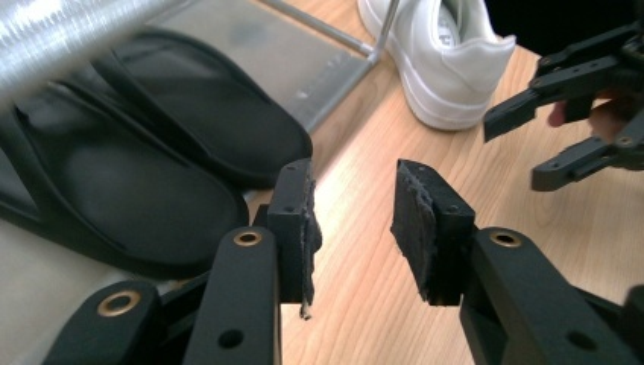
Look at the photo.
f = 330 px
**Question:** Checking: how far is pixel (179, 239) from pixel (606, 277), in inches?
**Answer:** It comes to 15 in.

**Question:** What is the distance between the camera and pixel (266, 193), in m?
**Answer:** Depth: 0.30 m.

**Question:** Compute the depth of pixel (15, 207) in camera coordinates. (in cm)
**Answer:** Close to 23 cm.

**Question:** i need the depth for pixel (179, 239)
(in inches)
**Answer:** Somewhere near 9 in.

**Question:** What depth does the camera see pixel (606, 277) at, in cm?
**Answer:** The depth is 30 cm.

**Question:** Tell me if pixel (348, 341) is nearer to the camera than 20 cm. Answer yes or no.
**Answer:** No.

